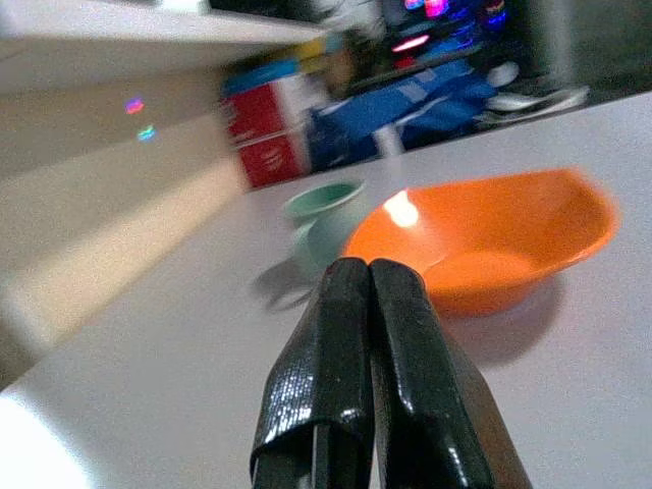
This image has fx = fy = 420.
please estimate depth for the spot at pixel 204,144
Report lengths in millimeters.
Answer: 843 mm
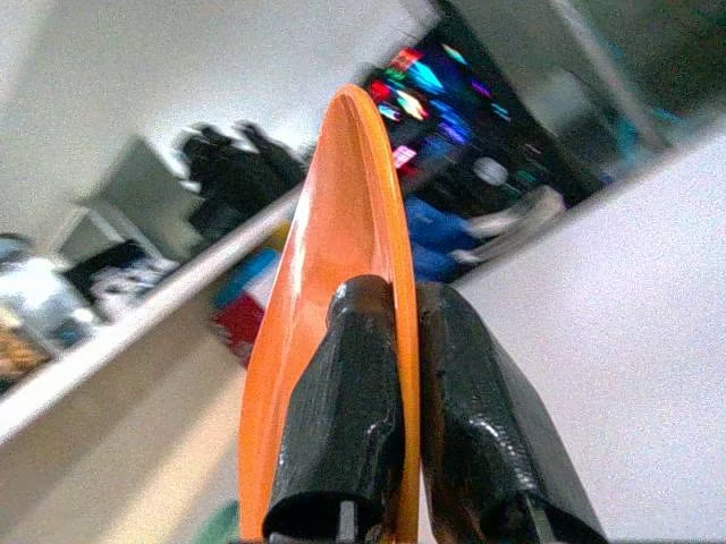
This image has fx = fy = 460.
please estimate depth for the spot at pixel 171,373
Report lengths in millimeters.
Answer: 886 mm
